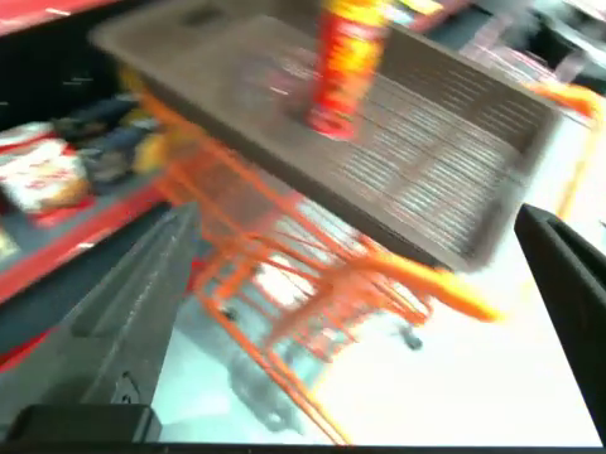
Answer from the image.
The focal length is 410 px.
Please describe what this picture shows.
The blurred picture, taken between two dark gripper fingers, shows an orange wire shopping cart with a grey-brown tray at its top holding a red and yellow cylindrical container, beside shelves of packaged goods.

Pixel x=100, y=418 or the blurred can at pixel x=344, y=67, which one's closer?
pixel x=100, y=418

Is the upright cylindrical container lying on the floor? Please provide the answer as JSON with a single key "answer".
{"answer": "no"}

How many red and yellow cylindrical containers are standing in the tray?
Just one.

